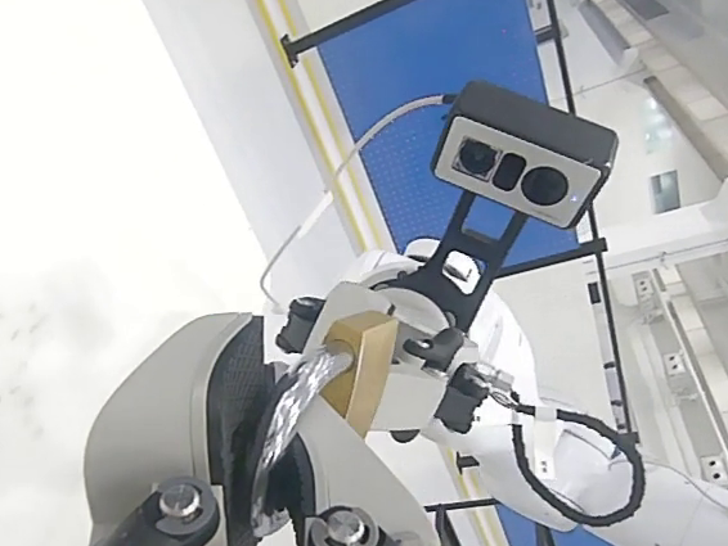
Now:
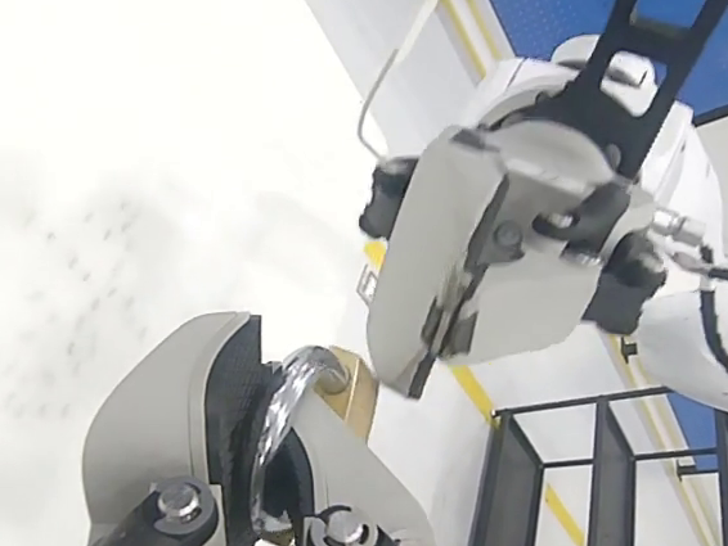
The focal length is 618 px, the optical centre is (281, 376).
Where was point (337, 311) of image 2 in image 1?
hidden
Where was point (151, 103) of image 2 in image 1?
[67, 213]
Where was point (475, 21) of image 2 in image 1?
[341, 159]
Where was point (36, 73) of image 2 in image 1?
out of view
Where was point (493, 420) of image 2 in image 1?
hidden
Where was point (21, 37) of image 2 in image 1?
out of view
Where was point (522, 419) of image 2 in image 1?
hidden
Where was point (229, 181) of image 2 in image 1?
[131, 291]
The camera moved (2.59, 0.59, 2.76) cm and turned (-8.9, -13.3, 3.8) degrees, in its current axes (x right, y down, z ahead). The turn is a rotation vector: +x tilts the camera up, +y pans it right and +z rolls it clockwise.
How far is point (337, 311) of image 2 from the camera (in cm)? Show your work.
In image 1: hidden, so can't triangulate
Depth: about 53.2 cm
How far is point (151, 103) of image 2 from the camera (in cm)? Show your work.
In image 1: (67, 213)
Lens distortion: small
With the camera's turn undone = (67, 213) rotated by (8.9, 13.3, -3.8) degrees = (198, 127)
Shift in x = 198 - 151 = 47 px
Pixels from centre = 198 - 281 = -83 px
Depth = (focal length * move right - pixels from centre * move ahead) / shift = (618 * 2.59 - (-83) * 2.76) / 47 = (1600.62 - (-229.08)) / 47 = 1829.7 / 47 = 38.9 cm
